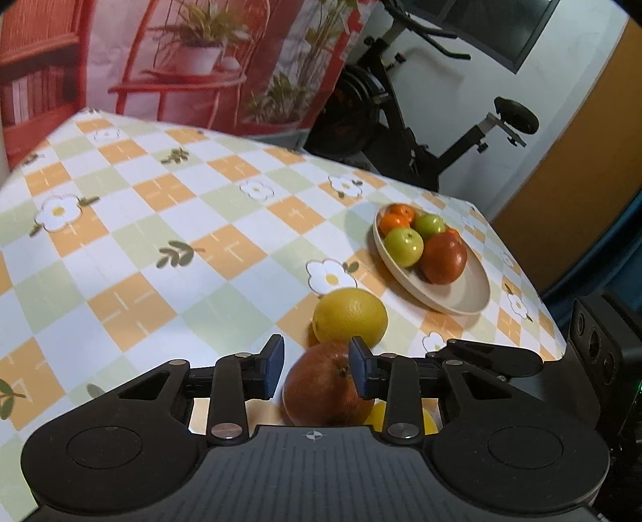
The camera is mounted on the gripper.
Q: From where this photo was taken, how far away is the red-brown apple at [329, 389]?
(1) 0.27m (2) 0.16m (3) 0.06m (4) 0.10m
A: 2
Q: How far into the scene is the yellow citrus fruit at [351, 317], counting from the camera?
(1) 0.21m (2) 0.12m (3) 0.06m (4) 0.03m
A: 1
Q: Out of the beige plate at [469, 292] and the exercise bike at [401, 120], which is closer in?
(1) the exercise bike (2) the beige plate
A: 2
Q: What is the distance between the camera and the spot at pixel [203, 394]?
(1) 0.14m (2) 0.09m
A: 2
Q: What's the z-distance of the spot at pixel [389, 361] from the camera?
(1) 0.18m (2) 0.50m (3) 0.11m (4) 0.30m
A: 3
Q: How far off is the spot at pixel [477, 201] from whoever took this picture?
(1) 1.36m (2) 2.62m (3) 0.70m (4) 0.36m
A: 1
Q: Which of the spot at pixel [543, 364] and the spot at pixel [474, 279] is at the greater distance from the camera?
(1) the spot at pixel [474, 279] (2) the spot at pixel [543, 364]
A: 1
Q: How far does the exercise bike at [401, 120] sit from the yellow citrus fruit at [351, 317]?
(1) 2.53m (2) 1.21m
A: 2
